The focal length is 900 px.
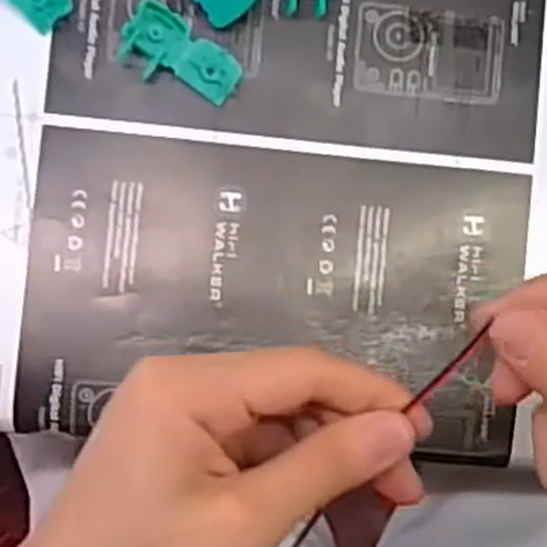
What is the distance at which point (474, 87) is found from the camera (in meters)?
0.341

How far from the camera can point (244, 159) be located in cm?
34.1

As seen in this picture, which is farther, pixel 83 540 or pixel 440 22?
pixel 440 22

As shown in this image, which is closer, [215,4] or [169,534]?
[169,534]

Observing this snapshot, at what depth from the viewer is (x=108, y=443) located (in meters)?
0.243

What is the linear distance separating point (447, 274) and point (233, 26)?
12.2 centimetres

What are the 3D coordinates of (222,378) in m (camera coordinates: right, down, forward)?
(-0.013, 0.028, 0.240)

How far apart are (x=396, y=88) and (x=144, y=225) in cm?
10.7

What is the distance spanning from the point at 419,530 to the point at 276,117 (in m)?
0.274

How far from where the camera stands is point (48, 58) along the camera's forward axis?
344 mm

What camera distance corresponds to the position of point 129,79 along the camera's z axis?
1.125 feet

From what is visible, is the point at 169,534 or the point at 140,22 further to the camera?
the point at 140,22

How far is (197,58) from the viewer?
340 mm

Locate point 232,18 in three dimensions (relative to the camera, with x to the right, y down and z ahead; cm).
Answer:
(-1.5, -9.3, 34.1)

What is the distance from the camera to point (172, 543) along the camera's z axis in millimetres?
229

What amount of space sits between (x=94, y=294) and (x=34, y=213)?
0.119 ft

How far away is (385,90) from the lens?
0.342 metres

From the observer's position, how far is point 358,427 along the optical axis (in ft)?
0.819

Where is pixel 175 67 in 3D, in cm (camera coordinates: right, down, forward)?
(-3.5, -7.5, 33.9)

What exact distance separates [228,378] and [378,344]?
0.107m

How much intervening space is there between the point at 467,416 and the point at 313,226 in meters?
0.091
